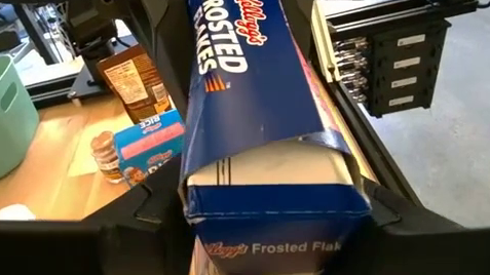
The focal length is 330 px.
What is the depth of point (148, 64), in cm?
46.7
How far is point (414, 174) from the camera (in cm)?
125.4
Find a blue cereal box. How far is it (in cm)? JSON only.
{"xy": [277, 206], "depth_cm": 6.0}
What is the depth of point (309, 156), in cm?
6.4
